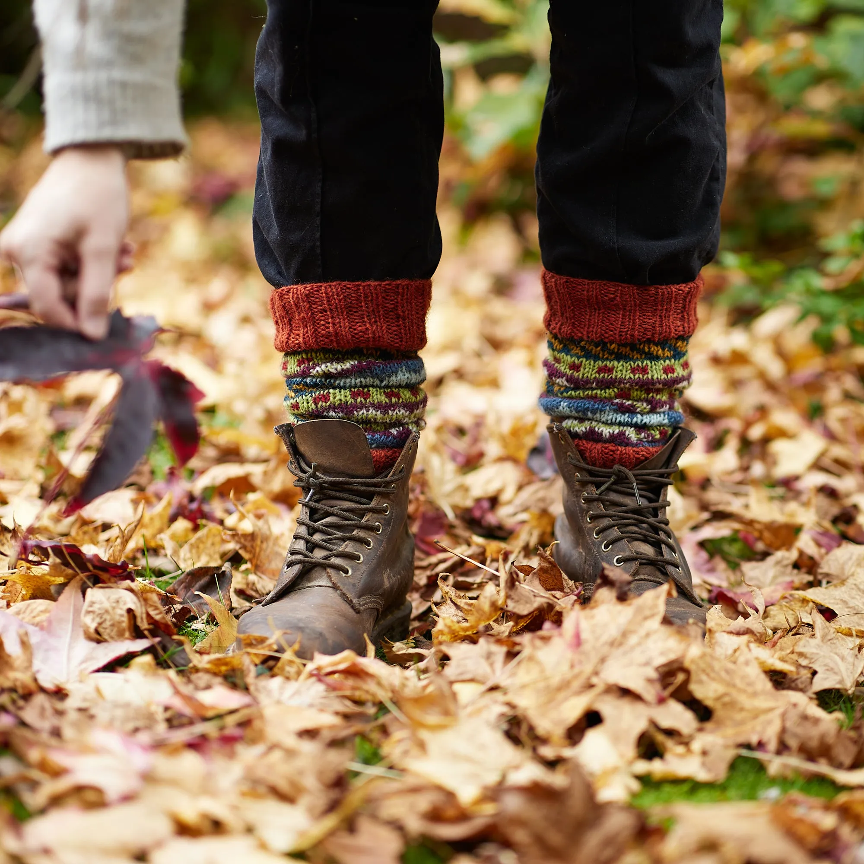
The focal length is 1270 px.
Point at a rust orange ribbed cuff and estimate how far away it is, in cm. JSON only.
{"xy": [352, 315], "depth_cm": 102.9}
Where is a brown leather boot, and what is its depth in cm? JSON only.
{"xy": [341, 546], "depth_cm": 105.1}
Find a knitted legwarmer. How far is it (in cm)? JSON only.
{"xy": [617, 363], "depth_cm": 108.5}
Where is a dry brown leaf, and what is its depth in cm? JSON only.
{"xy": [459, 757], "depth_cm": 83.0}
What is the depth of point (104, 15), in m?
0.791
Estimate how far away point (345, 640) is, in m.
0.989
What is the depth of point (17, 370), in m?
0.819
